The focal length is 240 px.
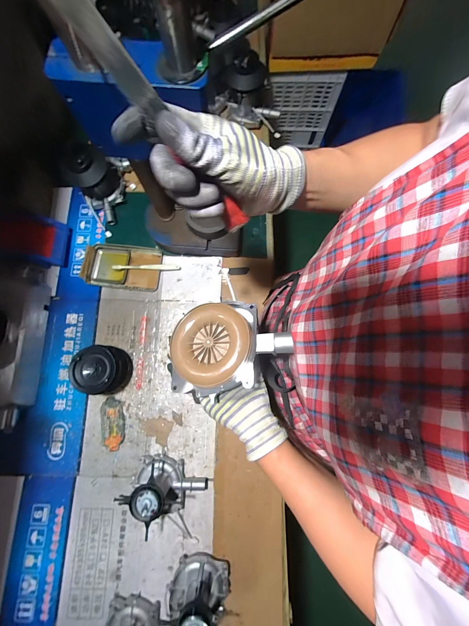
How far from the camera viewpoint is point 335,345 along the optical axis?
0.195m

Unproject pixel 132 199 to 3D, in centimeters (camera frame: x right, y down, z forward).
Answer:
(-29.6, -33.0, 70.9)

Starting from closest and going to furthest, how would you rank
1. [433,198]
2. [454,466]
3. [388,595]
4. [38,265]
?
[454,466] → [433,198] → [388,595] → [38,265]

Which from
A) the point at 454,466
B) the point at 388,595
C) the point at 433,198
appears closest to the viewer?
the point at 454,466

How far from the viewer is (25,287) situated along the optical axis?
603 millimetres

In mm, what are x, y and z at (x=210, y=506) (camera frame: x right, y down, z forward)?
(-53, 440, 552)

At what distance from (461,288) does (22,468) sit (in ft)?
2.773

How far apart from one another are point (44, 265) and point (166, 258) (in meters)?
0.330

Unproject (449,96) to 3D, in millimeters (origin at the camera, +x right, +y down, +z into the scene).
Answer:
(199, -200, 225)

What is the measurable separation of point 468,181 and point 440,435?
0.136 metres

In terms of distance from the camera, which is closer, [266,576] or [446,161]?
[446,161]

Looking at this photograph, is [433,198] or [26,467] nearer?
[433,198]

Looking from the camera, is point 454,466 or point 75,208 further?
point 75,208

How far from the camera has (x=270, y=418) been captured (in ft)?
0.957

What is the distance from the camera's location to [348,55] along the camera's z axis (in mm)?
862

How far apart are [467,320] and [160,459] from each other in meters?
0.611

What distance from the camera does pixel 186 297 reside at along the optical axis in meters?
0.645

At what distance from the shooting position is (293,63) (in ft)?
2.943

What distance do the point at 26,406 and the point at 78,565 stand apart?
14.24 inches

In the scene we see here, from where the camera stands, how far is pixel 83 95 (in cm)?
32.3

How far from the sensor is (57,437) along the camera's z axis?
0.580m

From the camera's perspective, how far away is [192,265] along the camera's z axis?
26.03 inches
